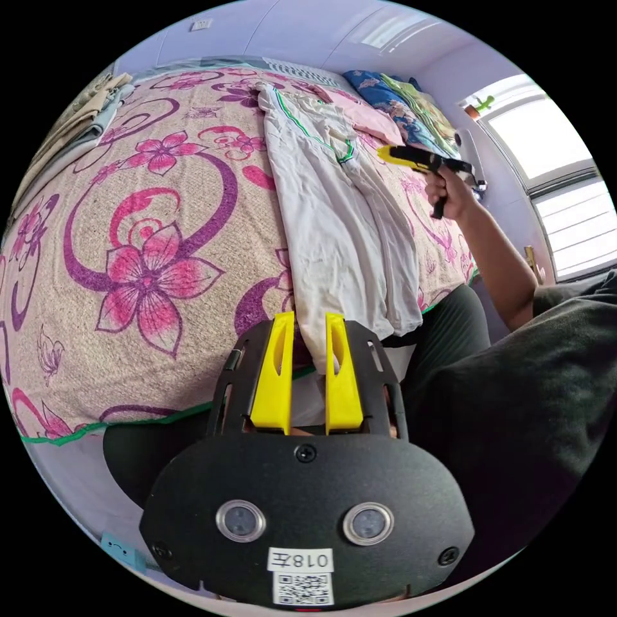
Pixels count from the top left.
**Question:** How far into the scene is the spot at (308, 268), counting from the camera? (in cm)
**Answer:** 25.0 centimeters

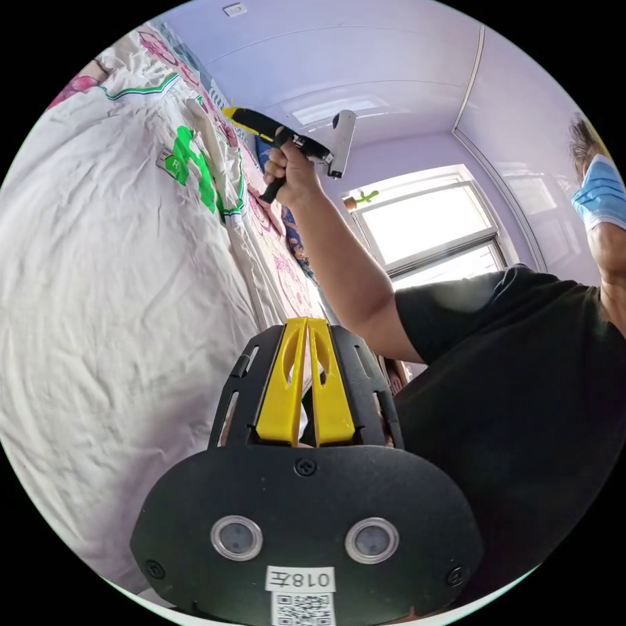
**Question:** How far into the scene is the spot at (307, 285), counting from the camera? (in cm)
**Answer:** 101.9 centimeters

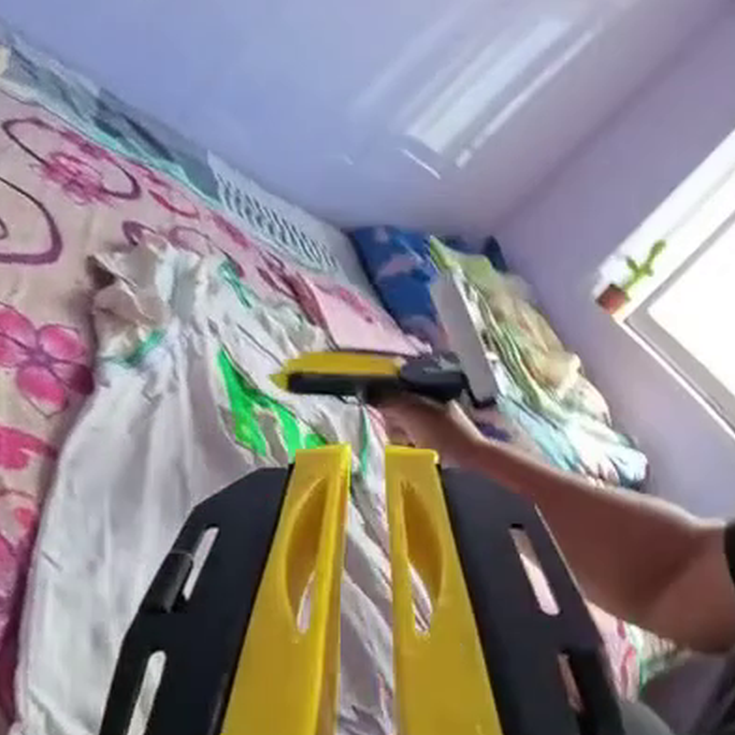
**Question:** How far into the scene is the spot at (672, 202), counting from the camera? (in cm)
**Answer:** 201.7 centimeters

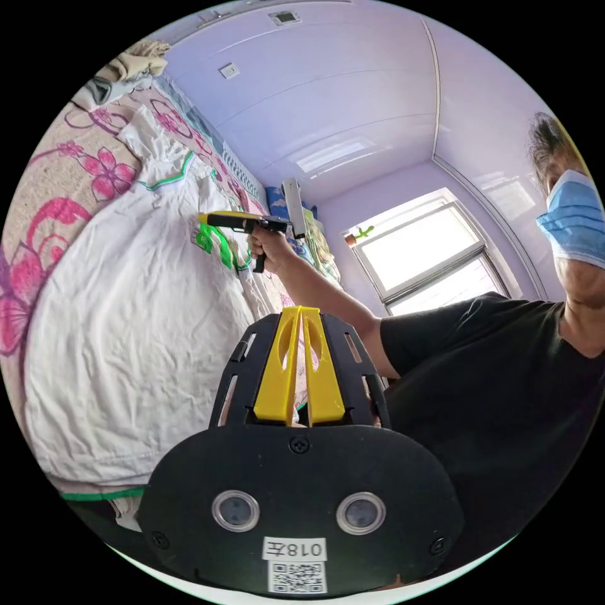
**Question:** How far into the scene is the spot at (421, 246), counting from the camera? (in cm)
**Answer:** 172.7 centimeters

